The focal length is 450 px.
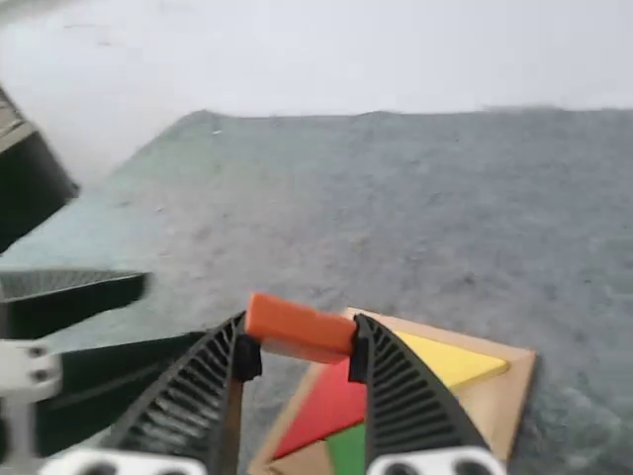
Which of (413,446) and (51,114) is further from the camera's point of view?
(51,114)

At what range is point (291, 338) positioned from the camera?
117 millimetres

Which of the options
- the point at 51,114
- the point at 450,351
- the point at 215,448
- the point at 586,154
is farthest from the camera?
the point at 51,114

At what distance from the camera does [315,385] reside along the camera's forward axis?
27.7 cm

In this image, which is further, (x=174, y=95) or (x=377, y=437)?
(x=174, y=95)

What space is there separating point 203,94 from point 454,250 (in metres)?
0.528

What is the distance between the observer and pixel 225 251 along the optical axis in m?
0.444

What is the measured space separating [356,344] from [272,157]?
0.449 m

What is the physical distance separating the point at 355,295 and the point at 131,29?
606 millimetres

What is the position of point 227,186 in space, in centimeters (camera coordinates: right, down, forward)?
(-10.0, -5.5, 53.4)

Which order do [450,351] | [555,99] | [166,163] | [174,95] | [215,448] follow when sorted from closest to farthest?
[215,448]
[450,351]
[555,99]
[166,163]
[174,95]

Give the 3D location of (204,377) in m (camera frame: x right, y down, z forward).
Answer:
(-0.023, 0.031, 0.096)

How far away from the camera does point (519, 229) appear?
0.346 m

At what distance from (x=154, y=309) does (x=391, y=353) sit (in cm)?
34.8

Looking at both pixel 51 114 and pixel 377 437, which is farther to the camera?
pixel 51 114

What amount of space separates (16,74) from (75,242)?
0.662 meters

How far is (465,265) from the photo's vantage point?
0.337m

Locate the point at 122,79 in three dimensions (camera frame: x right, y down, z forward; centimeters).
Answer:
(-34.0, -27.5, 81.0)

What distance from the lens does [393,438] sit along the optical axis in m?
0.082

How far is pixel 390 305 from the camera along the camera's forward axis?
1.064ft

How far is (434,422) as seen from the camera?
8.5 cm

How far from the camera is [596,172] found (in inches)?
14.14

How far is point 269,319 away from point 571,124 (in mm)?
398
